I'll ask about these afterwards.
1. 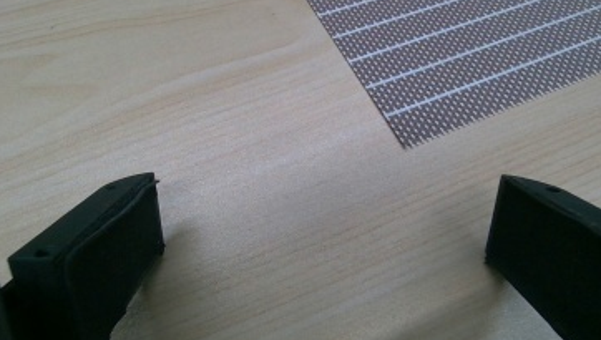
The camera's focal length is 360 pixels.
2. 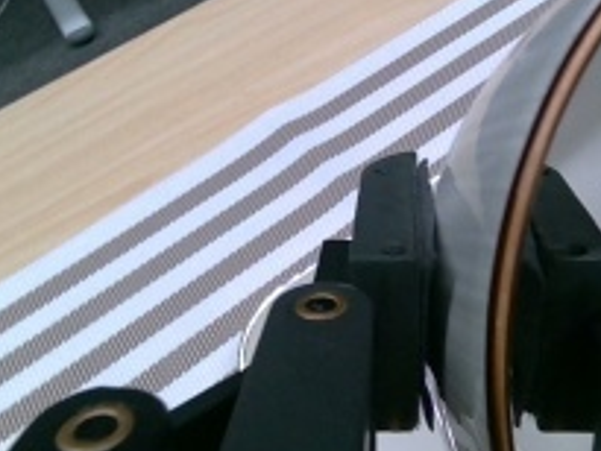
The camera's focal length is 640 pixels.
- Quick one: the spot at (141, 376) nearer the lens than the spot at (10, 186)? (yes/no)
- yes
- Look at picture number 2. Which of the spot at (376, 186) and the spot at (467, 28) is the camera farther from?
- the spot at (467, 28)
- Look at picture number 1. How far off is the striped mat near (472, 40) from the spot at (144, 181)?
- about 4.9 inches
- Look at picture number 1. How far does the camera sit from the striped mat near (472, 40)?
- about 5.3 inches
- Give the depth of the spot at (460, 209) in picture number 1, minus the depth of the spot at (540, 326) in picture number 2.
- 1.3 inches
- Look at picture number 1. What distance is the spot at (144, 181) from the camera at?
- about 3.3 inches
